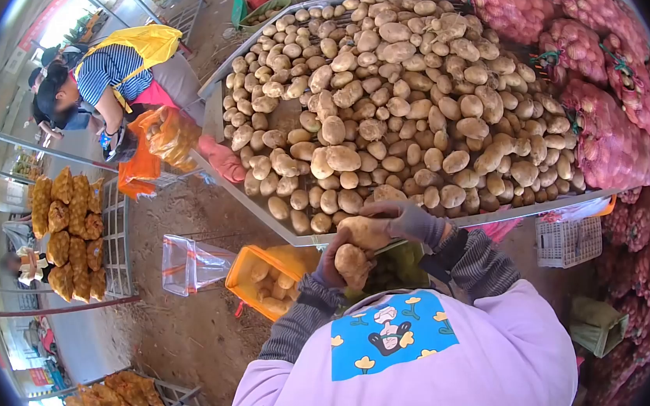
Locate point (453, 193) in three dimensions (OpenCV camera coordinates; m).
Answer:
(0.307, -0.023, 0.516)

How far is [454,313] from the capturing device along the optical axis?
25.1 centimetres

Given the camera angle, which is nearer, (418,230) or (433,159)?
(418,230)

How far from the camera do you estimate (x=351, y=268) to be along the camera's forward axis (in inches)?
16.60

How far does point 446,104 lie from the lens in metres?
0.508

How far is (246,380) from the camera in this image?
29.8 centimetres

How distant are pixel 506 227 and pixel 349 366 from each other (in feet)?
3.390

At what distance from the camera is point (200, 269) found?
3.313 ft

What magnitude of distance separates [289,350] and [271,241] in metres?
1.199

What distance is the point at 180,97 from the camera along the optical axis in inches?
37.36

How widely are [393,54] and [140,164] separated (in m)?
1.464

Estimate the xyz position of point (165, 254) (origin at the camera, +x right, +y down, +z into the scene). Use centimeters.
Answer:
(-78.7, 25.7, 97.6)

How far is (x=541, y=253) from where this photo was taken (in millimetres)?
1211

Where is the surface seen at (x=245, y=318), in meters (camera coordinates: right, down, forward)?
(-0.562, 0.816, 1.488)

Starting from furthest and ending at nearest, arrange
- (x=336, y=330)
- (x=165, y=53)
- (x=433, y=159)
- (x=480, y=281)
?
(x=165, y=53), (x=433, y=159), (x=480, y=281), (x=336, y=330)

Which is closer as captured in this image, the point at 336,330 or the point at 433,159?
the point at 336,330

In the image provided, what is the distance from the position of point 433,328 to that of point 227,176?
68.7 centimetres

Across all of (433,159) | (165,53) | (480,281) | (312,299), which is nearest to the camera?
(480,281)

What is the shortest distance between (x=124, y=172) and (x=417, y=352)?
1.831 metres

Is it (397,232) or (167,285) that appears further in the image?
(167,285)

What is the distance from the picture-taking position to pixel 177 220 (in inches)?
67.13

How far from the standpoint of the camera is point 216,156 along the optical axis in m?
0.743

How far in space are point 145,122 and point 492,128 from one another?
1645mm
